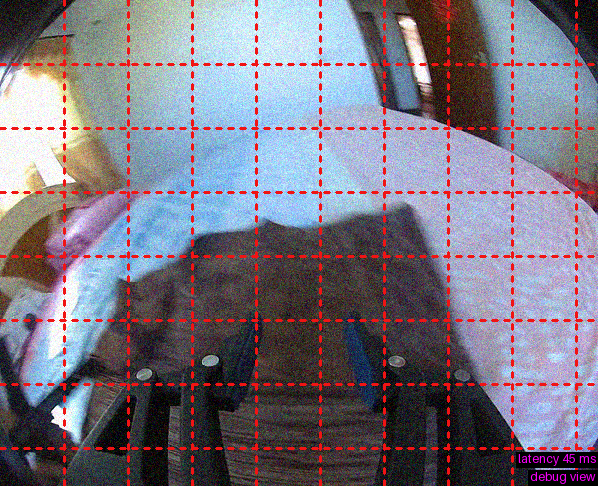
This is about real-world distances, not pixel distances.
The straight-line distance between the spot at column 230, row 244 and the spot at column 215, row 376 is 0.236 m.
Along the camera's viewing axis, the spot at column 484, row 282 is 0.140 m out.
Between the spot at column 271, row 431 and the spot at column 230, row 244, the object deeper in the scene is the spot at column 230, row 244.
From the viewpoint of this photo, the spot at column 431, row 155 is 0.331 m away.
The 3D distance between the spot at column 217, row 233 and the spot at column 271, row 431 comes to 0.259 m.
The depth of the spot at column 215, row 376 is 0.066 m.
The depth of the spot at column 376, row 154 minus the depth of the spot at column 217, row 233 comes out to 0.082 m.
